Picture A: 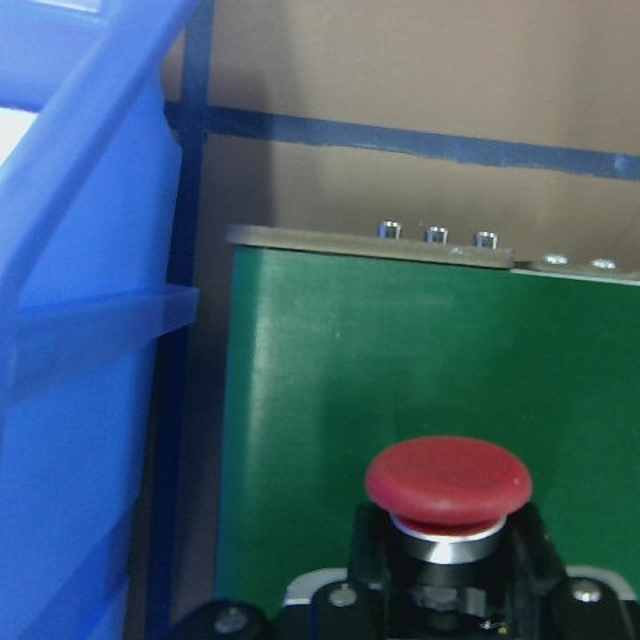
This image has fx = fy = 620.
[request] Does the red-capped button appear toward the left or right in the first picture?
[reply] right
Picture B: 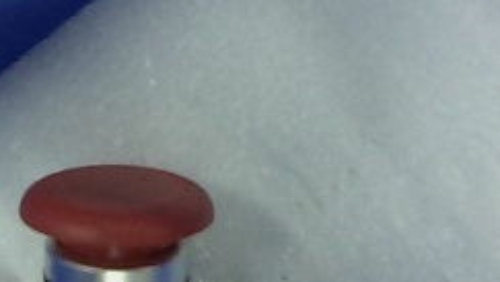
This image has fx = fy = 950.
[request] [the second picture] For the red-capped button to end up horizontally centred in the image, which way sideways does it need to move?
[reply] right
